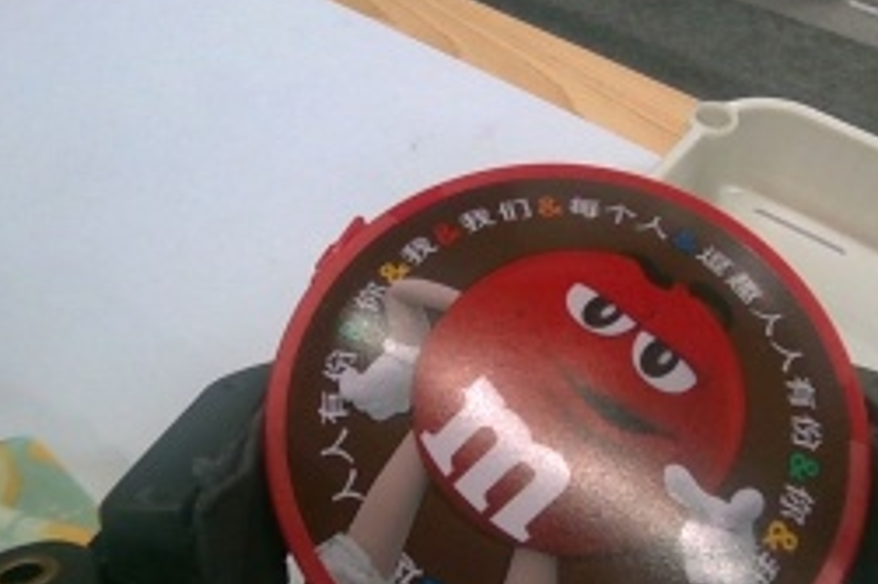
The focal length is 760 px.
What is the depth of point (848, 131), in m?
0.250
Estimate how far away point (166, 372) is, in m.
0.253
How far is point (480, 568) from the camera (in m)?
0.076
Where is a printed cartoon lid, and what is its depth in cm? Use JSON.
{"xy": [564, 421], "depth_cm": 8.2}
